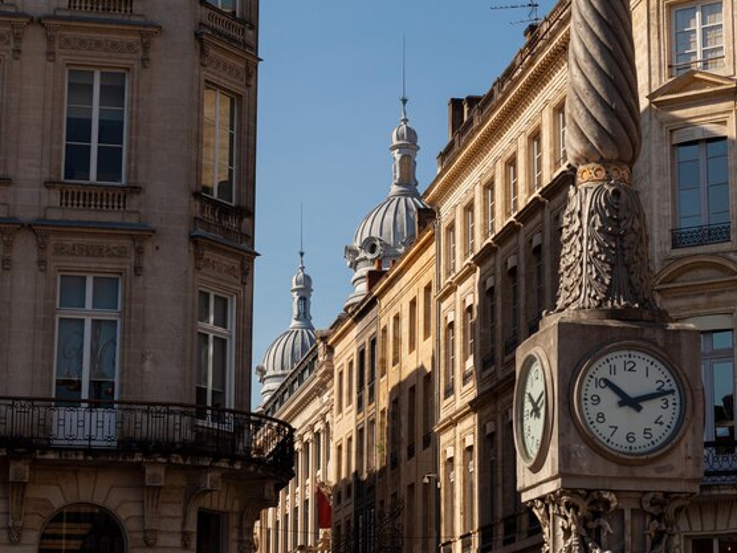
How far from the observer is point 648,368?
56.9ft

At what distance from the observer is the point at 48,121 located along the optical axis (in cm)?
3859

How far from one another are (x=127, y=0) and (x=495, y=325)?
1725 cm

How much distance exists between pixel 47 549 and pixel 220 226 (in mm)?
7416

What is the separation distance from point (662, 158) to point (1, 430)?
15103 millimetres

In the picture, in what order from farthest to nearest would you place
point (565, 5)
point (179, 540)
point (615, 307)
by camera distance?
point (565, 5) > point (179, 540) > point (615, 307)

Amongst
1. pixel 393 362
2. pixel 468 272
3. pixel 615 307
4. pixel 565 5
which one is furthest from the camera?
pixel 393 362

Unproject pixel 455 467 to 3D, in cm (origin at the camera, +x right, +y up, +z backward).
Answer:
(250, -551, -5667)

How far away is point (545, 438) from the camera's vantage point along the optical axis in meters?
17.2

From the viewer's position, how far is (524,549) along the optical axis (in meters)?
47.3

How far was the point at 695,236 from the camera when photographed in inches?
1625

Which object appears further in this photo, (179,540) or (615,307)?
(179,540)

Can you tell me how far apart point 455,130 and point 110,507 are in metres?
26.5

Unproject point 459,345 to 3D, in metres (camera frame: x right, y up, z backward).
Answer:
(2.63, -2.00, -56.89)

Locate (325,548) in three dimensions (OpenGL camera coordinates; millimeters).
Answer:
(-1719, -10846, -78456)

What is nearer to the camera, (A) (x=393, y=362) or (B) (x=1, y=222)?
(B) (x=1, y=222)

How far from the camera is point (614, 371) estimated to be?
17.3m

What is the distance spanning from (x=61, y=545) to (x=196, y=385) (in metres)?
4.12

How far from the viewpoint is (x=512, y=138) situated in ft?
172

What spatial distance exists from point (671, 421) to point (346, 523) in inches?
2367

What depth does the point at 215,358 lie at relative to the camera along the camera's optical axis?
39.5 m

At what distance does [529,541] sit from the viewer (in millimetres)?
46500
